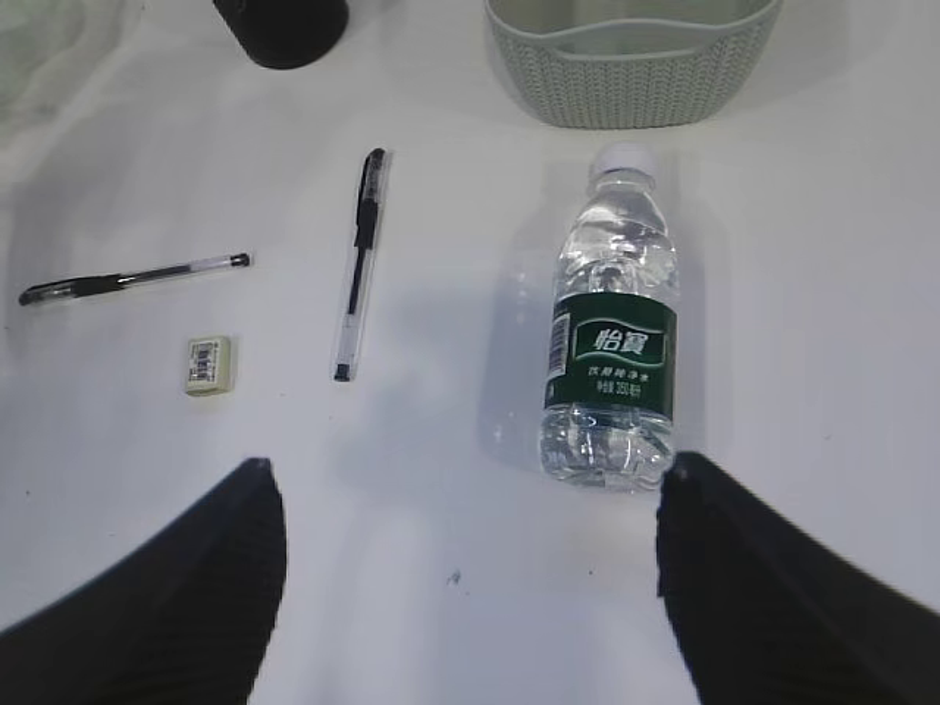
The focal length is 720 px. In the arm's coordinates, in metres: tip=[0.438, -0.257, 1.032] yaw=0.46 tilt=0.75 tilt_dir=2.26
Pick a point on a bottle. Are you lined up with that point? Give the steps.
Bottle: pixel (616, 345)
Going straight down, the gripper lands at: (559, 519)
Gap right in the image ≈ 0.032 m
Gap up in the image ≈ 0.072 m
Image right, in the arm's axes = (cos(yaw), sin(yaw)) = (cos(0.46), sin(0.46)) = (0.896, 0.444)
Image up, in the arm's axes = (-sin(yaw), cos(yaw)) = (-0.444, 0.896)
Move = gap right × image right + gap up × image up = 0.032 × (0.896, 0.444) + 0.072 × (-0.444, 0.896) = (-0.003, 0.079) m
Target = tip + move = (0.438, -0.257) + (-0.003, 0.079) = (0.435, -0.178) m
Length of the move = √((-0.003)² + 0.079²) = 0.079 m
Lined up (within 0.02 m)? 0.079 ≥ 0.02, so no
